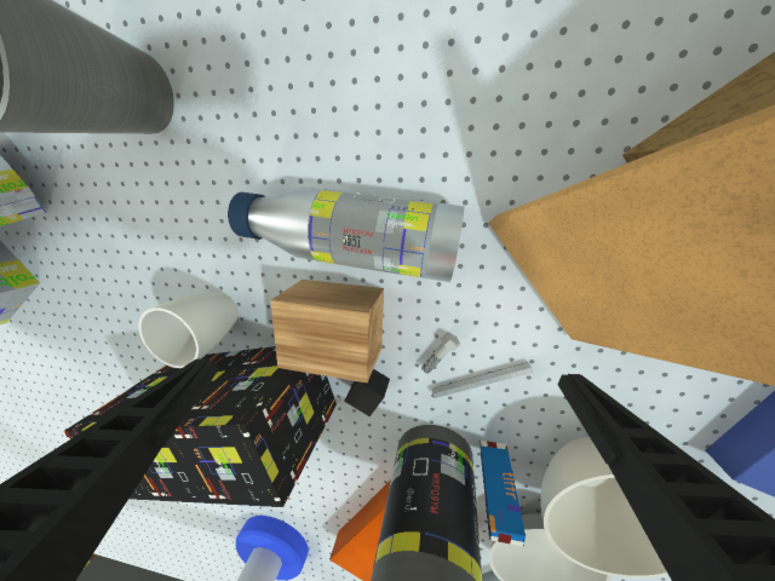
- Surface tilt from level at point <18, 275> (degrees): 90
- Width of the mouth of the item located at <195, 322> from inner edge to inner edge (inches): 1.8
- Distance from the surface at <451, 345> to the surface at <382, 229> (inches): 4.1
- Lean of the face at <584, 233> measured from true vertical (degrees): 30
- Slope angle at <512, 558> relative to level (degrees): 48
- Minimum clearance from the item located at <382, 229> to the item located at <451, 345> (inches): 2.0
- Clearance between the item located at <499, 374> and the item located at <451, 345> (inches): 0.7
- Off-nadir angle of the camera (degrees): 24
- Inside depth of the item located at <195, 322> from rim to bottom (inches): 1.9
